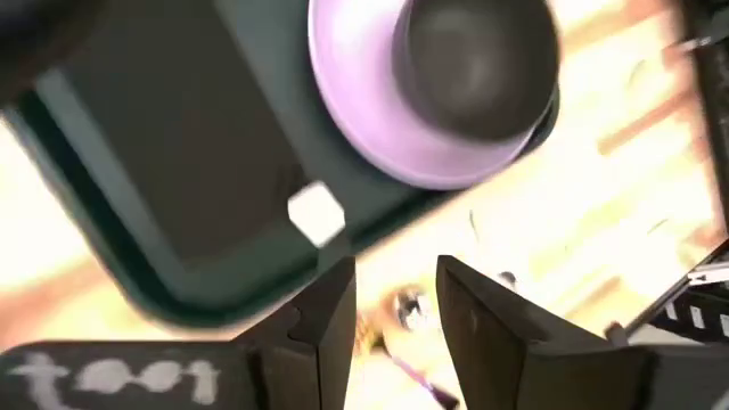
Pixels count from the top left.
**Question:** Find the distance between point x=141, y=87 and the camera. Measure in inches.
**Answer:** Roughly 10.9 inches from the viewpoint.

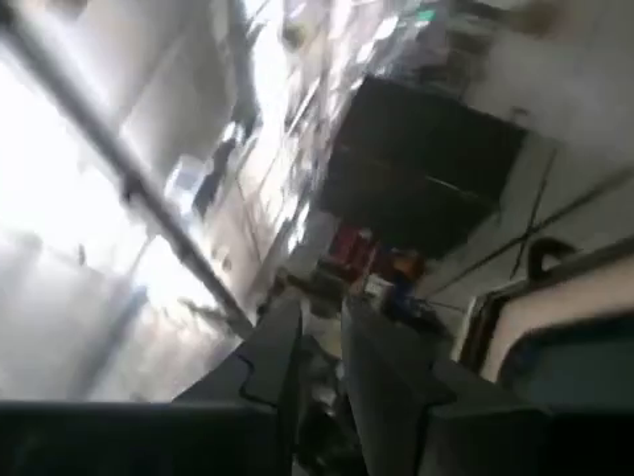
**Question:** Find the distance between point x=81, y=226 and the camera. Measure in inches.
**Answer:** Roughly 109.3 inches from the viewpoint.

